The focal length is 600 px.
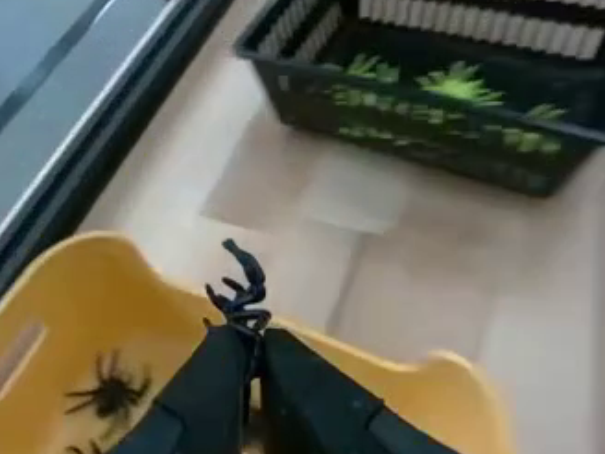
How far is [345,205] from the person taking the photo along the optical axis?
0.28 metres

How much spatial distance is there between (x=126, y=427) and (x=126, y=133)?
0.15 meters

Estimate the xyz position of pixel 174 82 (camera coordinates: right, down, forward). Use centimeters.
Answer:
(-7.2, -8.1, 33.1)

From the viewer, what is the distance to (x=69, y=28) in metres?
1.80

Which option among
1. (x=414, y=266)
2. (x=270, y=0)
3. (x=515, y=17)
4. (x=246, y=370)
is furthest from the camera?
(x=515, y=17)

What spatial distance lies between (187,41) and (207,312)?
0.19 m

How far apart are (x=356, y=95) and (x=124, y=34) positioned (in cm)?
169.2

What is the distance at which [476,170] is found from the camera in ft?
0.89

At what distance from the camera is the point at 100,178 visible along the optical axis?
0.938ft

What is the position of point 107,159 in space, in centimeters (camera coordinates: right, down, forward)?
(-9.7, -3.4, 28.9)

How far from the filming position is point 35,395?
7.87 inches

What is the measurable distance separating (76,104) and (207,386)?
1.67m

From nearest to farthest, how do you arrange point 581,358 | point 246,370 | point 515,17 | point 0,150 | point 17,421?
point 246,370
point 17,421
point 581,358
point 515,17
point 0,150

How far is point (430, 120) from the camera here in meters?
0.26

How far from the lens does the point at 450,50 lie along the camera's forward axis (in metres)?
0.33

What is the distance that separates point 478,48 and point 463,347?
0.536 ft

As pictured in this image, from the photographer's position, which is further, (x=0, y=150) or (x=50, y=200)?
(x=0, y=150)

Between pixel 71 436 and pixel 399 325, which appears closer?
pixel 71 436

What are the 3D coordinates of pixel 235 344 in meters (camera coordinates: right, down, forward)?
(-0.011, 0.019, 0.097)

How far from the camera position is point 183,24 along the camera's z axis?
33.6cm

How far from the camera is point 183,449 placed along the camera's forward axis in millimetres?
61

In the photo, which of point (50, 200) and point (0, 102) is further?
point (0, 102)

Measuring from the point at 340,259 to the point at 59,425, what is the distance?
13.1 cm
